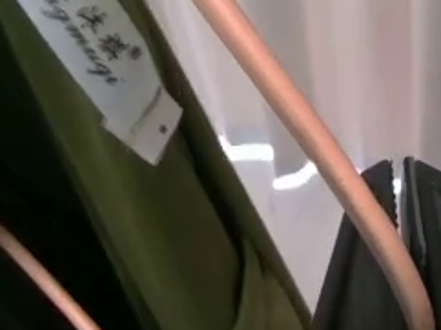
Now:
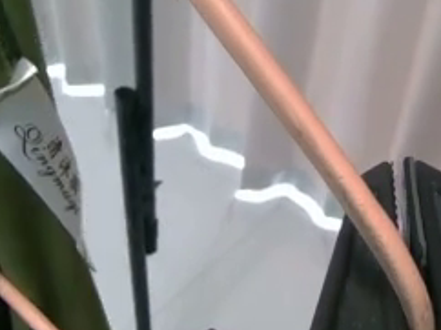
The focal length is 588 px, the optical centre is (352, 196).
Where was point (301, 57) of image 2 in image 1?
[296, 30]
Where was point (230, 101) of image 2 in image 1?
[239, 94]
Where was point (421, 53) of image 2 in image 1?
out of view
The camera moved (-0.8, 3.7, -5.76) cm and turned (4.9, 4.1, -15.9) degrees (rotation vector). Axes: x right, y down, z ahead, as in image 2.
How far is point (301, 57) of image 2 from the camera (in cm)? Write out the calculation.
In image 1: (296, 30)
Lens distortion: small
Corrected for the turn = (296, 30) rotated by (-4.9, -4.1, 15.9) degrees = (296, 67)
Shift in y = 67 - 57 = 10 px
Pixels from centre = 67 - 196 = -129 px
Depth = (focal length · move down - pixels from centre · move ahead) / shift = (588 · 3.7 - (-129) · (-5.76)) / 10 = (2175.6 - 743.04) / 10 = 1432.56 / 10 = 143.3 cm
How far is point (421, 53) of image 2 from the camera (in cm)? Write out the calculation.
In image 1: out of view, so can't triangulate
Depth ≈ 127.4 cm
